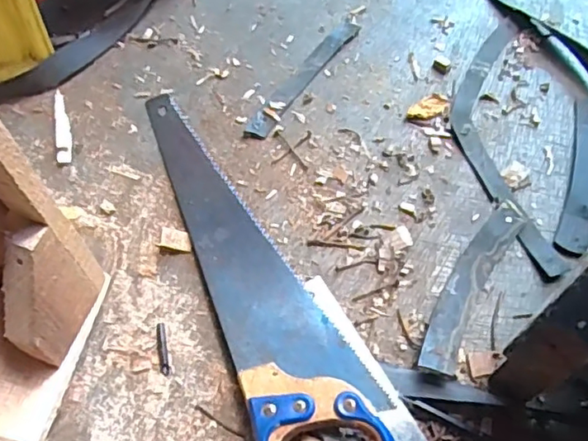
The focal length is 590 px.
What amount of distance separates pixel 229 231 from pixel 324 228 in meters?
0.099

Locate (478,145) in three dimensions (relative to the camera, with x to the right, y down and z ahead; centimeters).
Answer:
(20.7, -8.4, 66.5)

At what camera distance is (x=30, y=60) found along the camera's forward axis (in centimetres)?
68.6

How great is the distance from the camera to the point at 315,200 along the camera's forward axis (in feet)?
2.098

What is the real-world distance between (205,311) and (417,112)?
331mm

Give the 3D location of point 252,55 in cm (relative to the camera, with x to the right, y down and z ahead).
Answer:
(-5.2, -20.4, 73.4)

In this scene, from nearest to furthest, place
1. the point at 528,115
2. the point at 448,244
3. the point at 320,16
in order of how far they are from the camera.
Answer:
the point at 448,244, the point at 528,115, the point at 320,16

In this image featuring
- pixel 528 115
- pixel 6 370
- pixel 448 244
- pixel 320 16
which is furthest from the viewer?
pixel 320 16

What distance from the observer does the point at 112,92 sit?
70.8 cm

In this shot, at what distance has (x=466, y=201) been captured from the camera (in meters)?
0.641

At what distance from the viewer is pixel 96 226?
625mm

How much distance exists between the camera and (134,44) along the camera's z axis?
2.435 ft

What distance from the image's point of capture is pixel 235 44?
74.5cm

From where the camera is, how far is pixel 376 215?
0.632 meters

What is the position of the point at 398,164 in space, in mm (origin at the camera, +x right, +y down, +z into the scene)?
(117, -62, 661)

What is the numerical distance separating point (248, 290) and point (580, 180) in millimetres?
381

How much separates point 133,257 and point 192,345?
0.114 m

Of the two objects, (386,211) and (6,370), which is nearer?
(6,370)

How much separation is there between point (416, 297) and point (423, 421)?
0.119 m

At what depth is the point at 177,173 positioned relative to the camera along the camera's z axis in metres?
0.652

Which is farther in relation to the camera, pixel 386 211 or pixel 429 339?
pixel 386 211

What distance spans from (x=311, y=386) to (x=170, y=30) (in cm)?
48.6

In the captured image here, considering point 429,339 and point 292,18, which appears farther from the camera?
point 292,18
